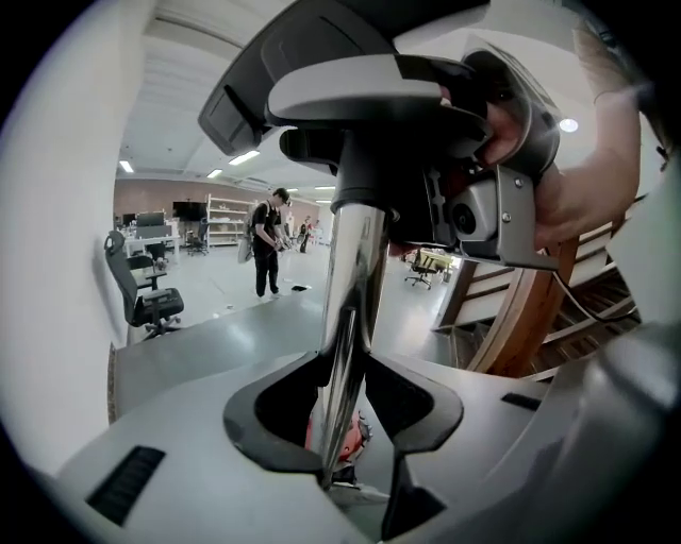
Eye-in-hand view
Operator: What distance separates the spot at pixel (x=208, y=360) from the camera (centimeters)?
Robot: Roughly 90.3 cm from the viewpoint.
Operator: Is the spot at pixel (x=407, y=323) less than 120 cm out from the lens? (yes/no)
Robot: No
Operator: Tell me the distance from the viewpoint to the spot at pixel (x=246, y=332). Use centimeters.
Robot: I'd estimate 131.9 cm.
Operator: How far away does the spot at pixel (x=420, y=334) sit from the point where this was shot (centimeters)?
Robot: The depth is 179.4 cm.
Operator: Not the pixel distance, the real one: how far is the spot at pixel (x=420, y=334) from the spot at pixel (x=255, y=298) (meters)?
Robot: That's roughly 2.453 m.
